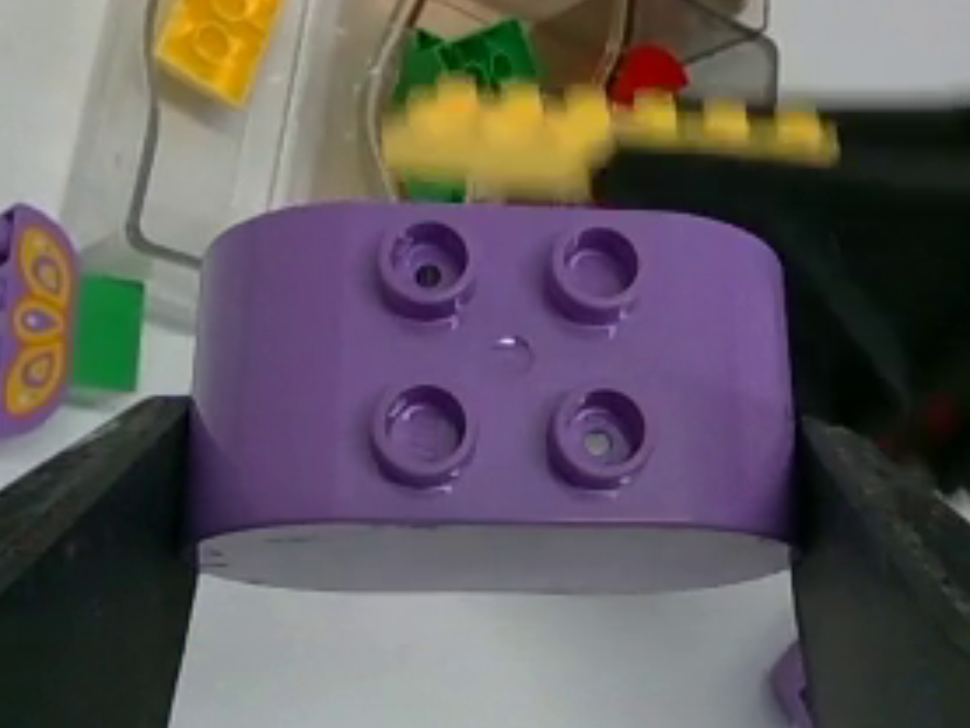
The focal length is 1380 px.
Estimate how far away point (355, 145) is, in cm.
44.7
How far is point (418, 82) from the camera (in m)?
0.46
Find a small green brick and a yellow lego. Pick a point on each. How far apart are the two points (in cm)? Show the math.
Small green brick: pixel (110, 313), depth ≈ 37.6 cm
Yellow lego: pixel (218, 8), depth ≈ 43.3 cm
Gap across the image ≈ 9.7 cm
Depth gap = 43.3 - 37.6 = 5.7 cm
Straight-line distance = √(gap across the image² + depth gap²) = √(9.7² + 5.7²) = 11.3 cm
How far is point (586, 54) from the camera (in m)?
0.49
